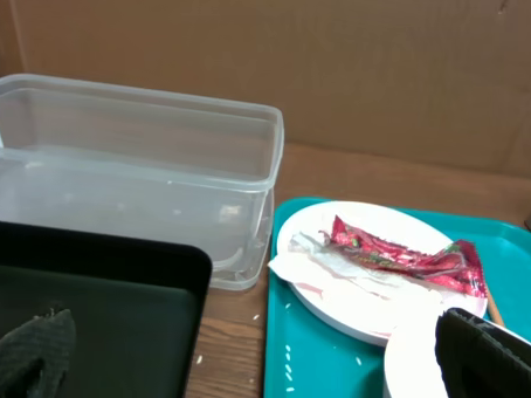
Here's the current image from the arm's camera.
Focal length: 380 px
Given the plate at (390,224) and the red shiny snack wrapper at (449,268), the closer one to the gripper is the red shiny snack wrapper.
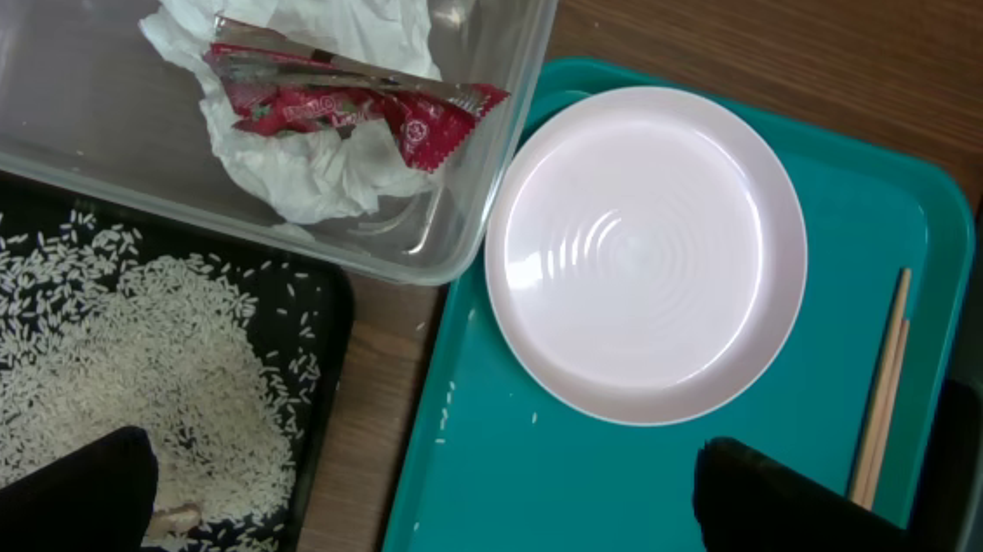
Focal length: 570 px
Given the red wrapper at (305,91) and the teal tray at (555,491), the closer one to the gripper is the red wrapper.
